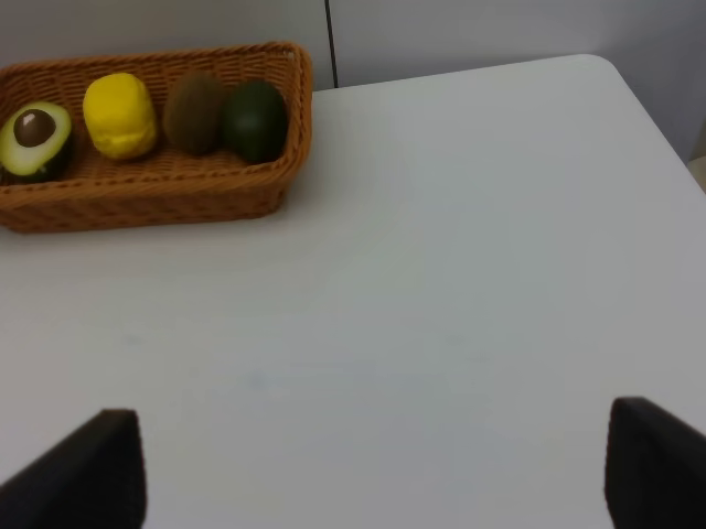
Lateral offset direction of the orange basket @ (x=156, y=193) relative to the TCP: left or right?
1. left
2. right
1. left

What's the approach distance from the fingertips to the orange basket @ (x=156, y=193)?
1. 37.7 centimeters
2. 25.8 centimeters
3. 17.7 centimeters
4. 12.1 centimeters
1. 37.7 centimeters

